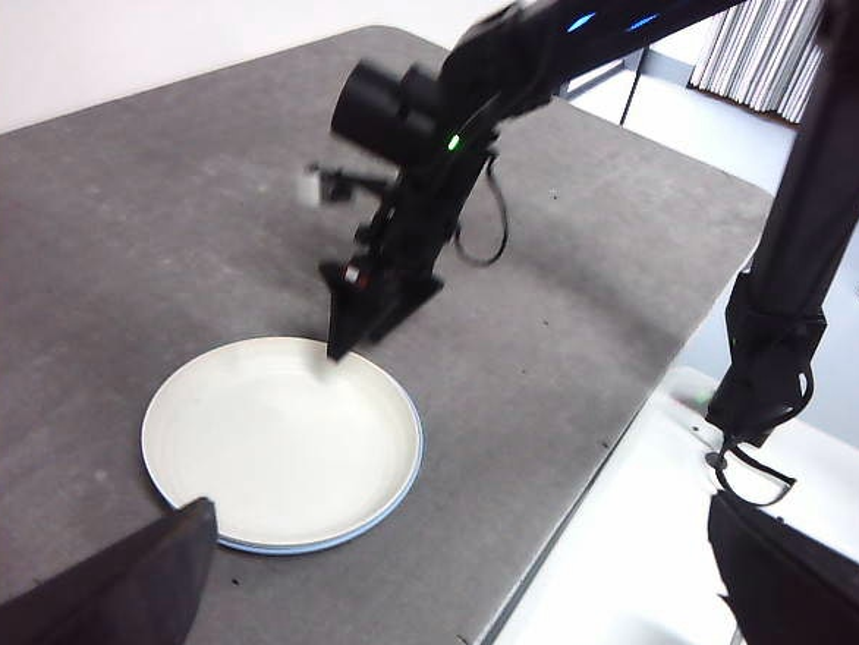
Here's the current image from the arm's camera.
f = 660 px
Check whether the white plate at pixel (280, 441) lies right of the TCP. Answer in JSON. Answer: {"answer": false}
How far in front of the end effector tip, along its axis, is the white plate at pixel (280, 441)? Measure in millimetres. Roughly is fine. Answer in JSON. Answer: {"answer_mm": 374}
